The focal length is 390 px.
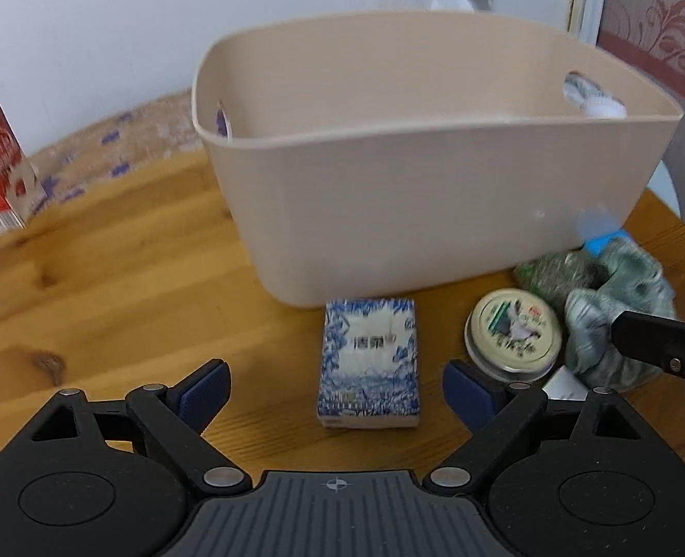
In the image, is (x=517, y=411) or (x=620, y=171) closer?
(x=517, y=411)

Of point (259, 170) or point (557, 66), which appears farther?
point (557, 66)

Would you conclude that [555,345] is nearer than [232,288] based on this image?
Yes

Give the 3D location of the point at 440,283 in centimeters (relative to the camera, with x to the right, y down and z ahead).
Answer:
(5.8, 0.3, 22.3)

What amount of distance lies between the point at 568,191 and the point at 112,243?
0.327m

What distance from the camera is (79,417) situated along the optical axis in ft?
0.237

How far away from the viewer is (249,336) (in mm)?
218

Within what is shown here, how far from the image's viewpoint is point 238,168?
136 mm

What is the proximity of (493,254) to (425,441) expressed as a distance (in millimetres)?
109

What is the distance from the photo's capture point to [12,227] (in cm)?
30.7

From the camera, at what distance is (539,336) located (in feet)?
0.600

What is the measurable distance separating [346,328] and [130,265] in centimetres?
18.0

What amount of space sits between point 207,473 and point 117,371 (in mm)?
185

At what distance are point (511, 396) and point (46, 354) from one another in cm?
28.5

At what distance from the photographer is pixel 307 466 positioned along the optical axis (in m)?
0.170

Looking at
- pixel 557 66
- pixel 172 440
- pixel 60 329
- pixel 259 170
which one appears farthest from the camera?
pixel 557 66

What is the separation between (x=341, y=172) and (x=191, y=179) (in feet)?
0.779

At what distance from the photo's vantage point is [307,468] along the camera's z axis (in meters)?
0.169

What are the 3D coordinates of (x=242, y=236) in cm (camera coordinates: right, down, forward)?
(-4.8, -2.0, 18.2)

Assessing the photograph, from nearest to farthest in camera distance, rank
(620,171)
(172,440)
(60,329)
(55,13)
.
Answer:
(172,440), (620,171), (60,329), (55,13)

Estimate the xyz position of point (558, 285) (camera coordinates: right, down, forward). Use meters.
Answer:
(0.125, 0.004, 0.197)

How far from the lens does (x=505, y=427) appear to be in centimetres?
7.6

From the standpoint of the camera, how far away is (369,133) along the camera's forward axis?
125 millimetres
